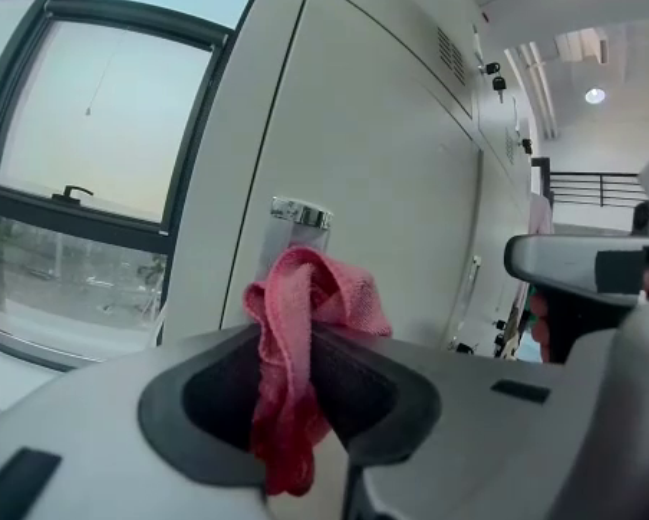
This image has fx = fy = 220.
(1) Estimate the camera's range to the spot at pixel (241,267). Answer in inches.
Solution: 4.3
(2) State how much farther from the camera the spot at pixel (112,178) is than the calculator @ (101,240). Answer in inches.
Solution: No calculator visible.
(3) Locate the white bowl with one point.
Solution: Not found.
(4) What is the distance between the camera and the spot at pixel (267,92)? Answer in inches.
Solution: 3.7
